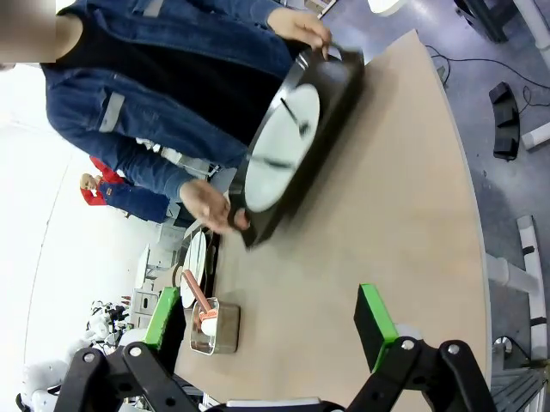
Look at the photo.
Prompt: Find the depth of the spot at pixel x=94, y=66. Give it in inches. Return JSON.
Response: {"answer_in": 19.9}

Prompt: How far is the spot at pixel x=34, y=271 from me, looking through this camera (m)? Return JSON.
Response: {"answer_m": 3.397}

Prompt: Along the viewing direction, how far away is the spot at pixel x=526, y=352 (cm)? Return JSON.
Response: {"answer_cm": 66.8}

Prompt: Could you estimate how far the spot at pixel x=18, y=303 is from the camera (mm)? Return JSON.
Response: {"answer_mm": 3011}

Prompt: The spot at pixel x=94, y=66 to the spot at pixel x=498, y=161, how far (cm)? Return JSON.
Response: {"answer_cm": 130.2}

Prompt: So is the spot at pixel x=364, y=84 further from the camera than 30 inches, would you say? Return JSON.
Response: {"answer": false}

